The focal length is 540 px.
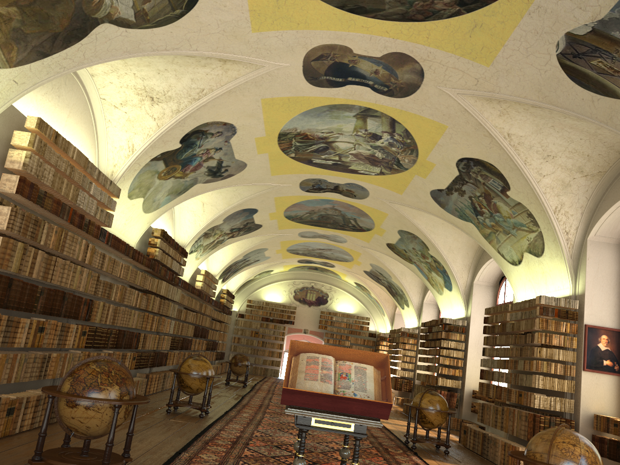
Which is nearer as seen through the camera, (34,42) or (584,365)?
(34,42)

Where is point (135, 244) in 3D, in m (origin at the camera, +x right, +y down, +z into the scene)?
(-5.00, 0.03, 15.36)

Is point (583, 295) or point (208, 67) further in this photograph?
point (583, 295)

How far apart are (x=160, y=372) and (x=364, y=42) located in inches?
491

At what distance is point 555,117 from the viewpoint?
1026 centimetres

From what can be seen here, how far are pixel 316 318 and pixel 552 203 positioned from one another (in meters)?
26.3

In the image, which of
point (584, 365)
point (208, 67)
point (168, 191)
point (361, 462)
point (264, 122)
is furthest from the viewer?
point (168, 191)

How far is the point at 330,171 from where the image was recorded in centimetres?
1684

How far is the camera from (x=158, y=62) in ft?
33.9

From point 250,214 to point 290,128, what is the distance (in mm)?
7789

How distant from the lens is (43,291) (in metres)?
9.19

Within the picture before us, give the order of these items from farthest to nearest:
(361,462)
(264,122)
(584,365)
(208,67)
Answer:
1. (264,122)
2. (584,365)
3. (208,67)
4. (361,462)

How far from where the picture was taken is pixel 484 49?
29.8 ft

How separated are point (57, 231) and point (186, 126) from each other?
4.05 meters

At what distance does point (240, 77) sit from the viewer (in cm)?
1094

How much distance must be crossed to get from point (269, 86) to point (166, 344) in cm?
1062

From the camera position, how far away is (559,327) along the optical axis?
11.7 meters

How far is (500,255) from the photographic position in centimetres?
1550

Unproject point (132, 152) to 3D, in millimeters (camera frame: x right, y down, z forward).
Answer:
(-3997, -2053, 12116)

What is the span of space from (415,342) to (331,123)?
1659 centimetres

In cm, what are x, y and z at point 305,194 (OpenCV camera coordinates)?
(-16, -178, 1943)

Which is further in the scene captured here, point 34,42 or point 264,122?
point 264,122

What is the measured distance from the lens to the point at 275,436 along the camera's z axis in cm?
1148
